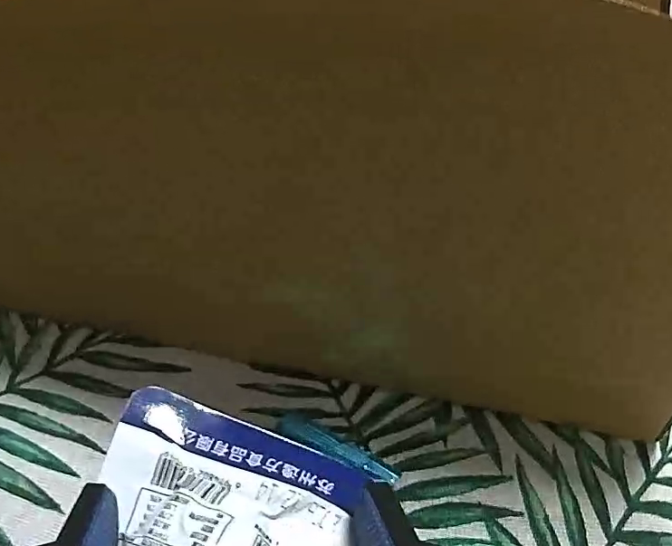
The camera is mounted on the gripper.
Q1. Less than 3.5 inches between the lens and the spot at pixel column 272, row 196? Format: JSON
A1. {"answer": false}

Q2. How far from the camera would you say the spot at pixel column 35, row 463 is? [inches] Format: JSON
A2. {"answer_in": 5.6}

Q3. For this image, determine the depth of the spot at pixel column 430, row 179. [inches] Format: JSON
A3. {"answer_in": 4.8}

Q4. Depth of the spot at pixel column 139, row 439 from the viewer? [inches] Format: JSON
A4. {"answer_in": 5.0}

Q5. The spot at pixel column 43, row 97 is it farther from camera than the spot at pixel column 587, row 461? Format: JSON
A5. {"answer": false}

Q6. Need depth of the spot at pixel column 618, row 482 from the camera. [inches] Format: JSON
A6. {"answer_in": 5.7}

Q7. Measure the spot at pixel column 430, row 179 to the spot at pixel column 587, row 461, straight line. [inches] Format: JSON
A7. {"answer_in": 3.9}

